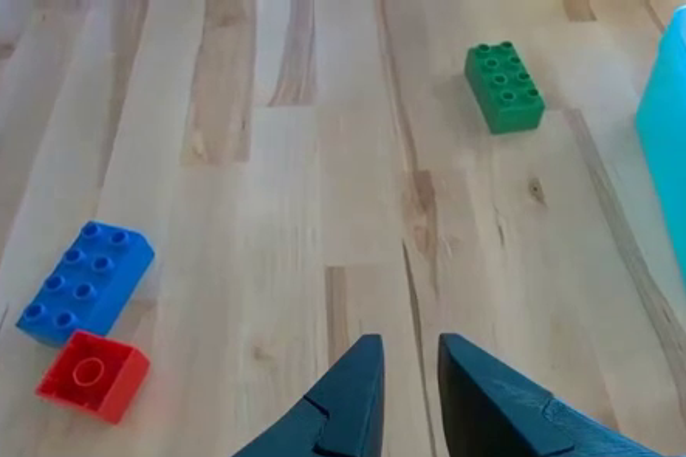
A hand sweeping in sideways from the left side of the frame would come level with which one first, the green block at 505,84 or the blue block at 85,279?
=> the blue block
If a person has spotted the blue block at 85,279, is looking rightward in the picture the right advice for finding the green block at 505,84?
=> yes
